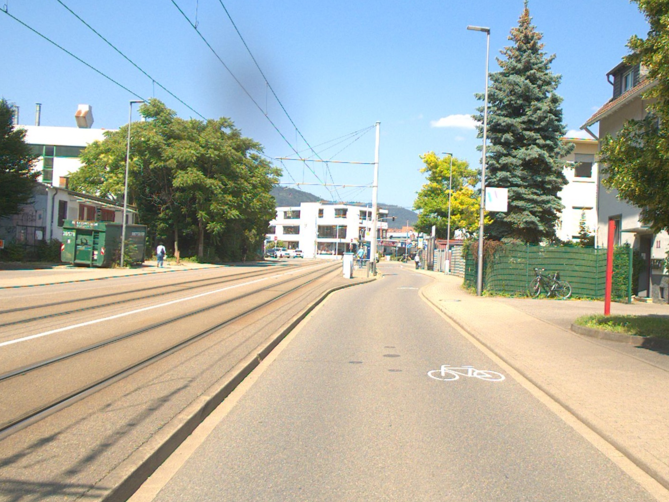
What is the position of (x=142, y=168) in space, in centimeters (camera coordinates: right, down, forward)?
(-1575, -648, 6390)

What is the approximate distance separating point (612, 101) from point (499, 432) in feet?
94.9

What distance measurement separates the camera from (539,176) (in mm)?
33880

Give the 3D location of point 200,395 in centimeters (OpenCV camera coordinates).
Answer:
(-130, 134, 750)

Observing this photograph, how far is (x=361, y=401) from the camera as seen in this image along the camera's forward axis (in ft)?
26.2

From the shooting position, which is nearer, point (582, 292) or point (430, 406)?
point (430, 406)

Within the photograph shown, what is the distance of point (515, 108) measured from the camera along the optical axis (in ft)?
115

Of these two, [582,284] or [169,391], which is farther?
[582,284]

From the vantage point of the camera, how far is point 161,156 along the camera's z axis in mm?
64279

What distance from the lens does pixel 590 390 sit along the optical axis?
8401mm

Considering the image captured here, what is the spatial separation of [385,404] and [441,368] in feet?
8.92

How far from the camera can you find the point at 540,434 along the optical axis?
6456mm

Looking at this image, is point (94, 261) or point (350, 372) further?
point (94, 261)

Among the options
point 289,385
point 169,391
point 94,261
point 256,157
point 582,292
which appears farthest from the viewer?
point 256,157

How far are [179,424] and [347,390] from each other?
108 inches

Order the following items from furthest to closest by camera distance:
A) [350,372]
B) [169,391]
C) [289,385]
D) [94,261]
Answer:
[94,261] → [350,372] → [289,385] → [169,391]

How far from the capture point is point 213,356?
10.3 meters

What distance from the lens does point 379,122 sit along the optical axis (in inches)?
2077

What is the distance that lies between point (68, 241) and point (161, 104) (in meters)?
25.5

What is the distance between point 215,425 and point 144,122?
230 ft

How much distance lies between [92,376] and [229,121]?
193 feet

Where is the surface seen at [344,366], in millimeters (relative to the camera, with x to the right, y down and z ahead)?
(146, 1507, 10447)

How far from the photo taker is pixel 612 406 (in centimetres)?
746
